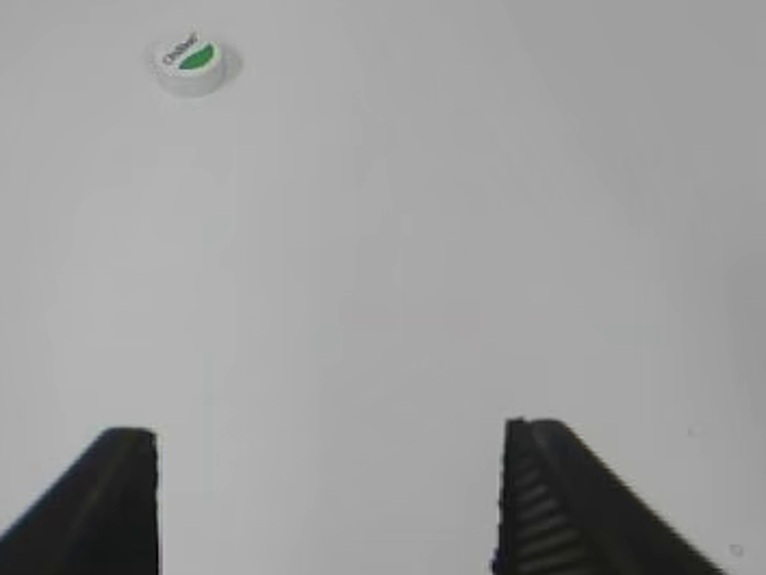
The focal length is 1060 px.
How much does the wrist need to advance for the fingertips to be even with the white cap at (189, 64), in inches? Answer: 14.4
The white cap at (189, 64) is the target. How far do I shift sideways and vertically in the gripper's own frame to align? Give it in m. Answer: left: 0.057 and down: 0.034
